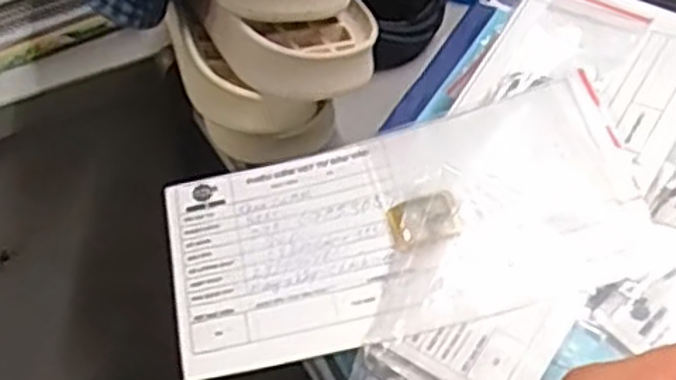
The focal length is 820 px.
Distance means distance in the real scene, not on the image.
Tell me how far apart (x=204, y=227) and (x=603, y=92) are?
0.200 meters

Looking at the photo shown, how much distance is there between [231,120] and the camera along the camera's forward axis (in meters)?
0.404

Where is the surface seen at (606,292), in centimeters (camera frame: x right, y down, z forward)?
(11.2, 4.3, 34.6)

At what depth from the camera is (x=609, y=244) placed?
1.156 ft

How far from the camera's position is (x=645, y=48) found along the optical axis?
1.305ft

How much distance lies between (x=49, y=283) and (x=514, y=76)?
14.92 inches

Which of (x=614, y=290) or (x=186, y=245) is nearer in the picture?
(x=614, y=290)

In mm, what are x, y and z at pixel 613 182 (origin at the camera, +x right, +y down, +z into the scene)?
(121, -3, 365)

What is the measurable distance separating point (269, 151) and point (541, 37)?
0.488 ft

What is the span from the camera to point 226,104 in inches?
15.70

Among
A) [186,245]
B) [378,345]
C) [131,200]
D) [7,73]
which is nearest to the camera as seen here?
[378,345]

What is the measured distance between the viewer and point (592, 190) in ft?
1.194

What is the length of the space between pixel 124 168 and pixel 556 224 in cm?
30.9

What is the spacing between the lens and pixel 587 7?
0.423 m

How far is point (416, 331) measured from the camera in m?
0.347

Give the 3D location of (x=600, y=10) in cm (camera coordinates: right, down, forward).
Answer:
(13.3, -9.1, 42.0)

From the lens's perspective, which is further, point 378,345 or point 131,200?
point 131,200

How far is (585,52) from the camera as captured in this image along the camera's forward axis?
0.404 m

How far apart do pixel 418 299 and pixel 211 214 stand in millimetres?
110

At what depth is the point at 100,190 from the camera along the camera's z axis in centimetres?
56.0

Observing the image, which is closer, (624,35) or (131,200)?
(624,35)

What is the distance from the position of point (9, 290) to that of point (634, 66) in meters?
0.451

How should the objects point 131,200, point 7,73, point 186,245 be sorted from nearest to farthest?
1. point 186,245
2. point 7,73
3. point 131,200
